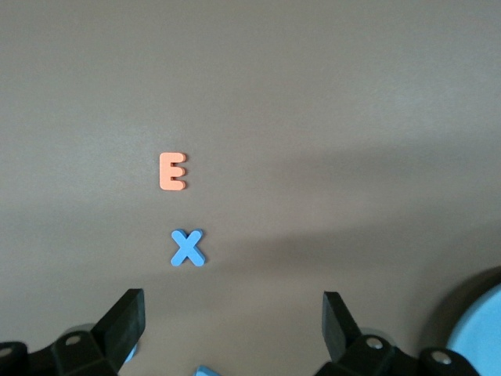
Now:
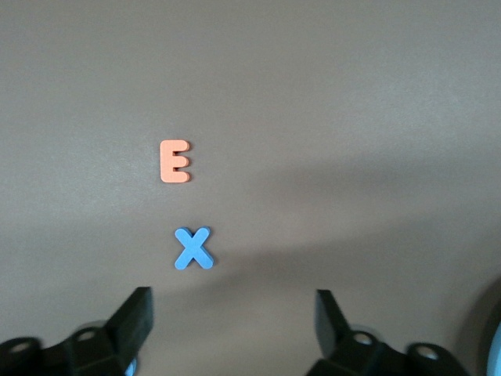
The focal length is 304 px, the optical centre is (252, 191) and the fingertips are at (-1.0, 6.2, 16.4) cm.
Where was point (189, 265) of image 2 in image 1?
[183, 263]
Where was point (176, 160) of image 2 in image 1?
[174, 171]
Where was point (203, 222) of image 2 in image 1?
[197, 225]
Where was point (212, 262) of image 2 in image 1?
[203, 260]
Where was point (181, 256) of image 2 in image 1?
[176, 254]
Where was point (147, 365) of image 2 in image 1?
[146, 345]
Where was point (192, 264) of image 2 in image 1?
[186, 262]
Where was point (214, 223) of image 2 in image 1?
[207, 226]
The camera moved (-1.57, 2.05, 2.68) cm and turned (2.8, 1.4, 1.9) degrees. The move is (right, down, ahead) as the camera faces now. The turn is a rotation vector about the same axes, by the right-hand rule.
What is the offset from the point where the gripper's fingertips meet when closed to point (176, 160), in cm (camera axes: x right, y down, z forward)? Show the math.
In image 1: (174, 171)
Lens distortion: small
Without the rotation = (174, 171) rotated by (-2.8, -1.4, -1.9) degrees = (166, 189)
Parallax in y = 189 − 160 = 29 px
Pixels from centre = 189 − 191 = -2 px
Depth = (focal length × move down − pixels from centre × move ahead) ÷ parallax = (304 × 2.05 − (-2) × 2.68) ÷ 29 = (623.2 − (-5.36)) ÷ 29 = 628.56 ÷ 29 = 21.7 cm
Right of the camera = (x − centre x) × depth ÷ focal length = (176 − 252) × 21.7 ÷ 304 = -5.4 cm
Down from the camera = (y − centre y) × depth ÷ focal length = (160 − 191) × 21.7 ÷ 304 = -2.2 cm
Offset = (right, down, depth) − fingertips = (-5.4, -2.2, 21.7) − (-1.0, 6.2, 16.4) = (-4.4, -8.4, 5.3) cm
Between the fingers? no
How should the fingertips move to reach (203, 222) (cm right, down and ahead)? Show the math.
In image 1: (197, 225)
Lens distortion: small
Without the rotation = (197, 225) rotated by (-2.8, -1.4, -1.9) degrees = (190, 242)
Parallax in y = 242 − 222 = 20 px
Pixels from centre = 242 − 191 = 51 px
Depth = (focal length × move down − pixels from centre × move ahead) ÷ parallax = (304 × 2.05 − 51 × 2.68) ÷ 20 = (623.2 − 136.68) ÷ 20 = 486.52 ÷ 20 = 24.3 cm
Right of the camera = (x − centre x) × depth ÷ focal length = (203 − 252) × 24.3 ÷ 304 = -3.9 cm
Down from the camera = (y − centre y) × depth ÷ focal length = (222 − 191) × 24.3 ÷ 304 = 2.5 cm
Offset = (right, down, depth) − fingertips = (-3.9, 2.5, 24.3) − (-1.0, 6.2, 16.4) = (-2.9, -3.7, 7.9) cm
Between the fingers? no
